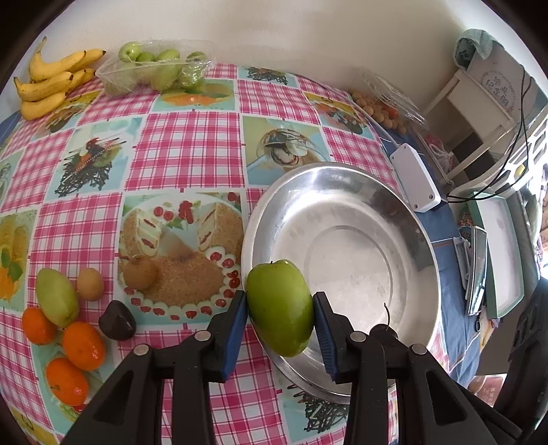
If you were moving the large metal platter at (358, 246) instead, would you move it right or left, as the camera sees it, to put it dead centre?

Left

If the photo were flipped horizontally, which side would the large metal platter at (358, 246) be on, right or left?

Left

